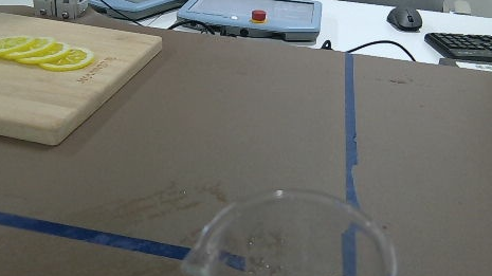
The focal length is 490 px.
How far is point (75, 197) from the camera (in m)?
0.341
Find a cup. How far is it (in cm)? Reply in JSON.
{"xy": [292, 255], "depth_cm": 24.0}
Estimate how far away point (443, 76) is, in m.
0.602
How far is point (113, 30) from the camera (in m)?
0.608
